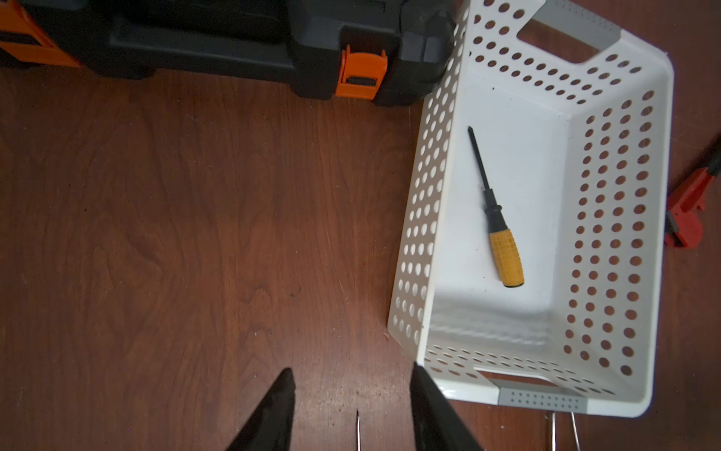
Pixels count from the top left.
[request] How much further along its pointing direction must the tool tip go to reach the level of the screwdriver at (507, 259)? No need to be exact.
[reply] That'd be 15 cm.
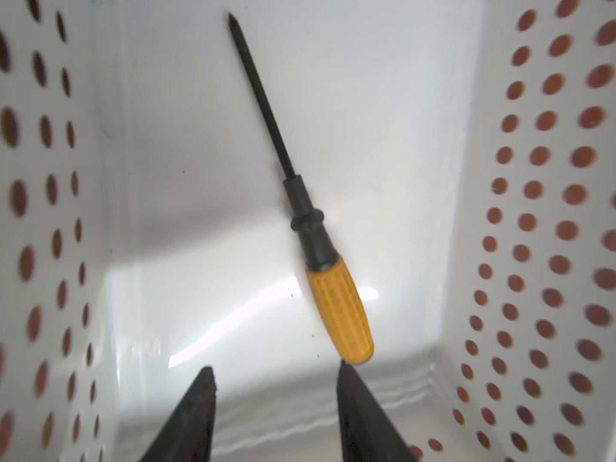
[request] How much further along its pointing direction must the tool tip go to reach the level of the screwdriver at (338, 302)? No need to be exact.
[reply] That'd be 4 cm.
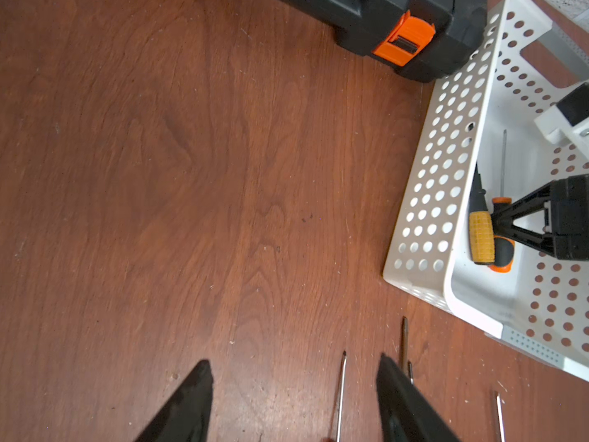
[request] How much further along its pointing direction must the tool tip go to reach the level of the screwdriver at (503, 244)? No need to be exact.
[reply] That'd be 19 cm.
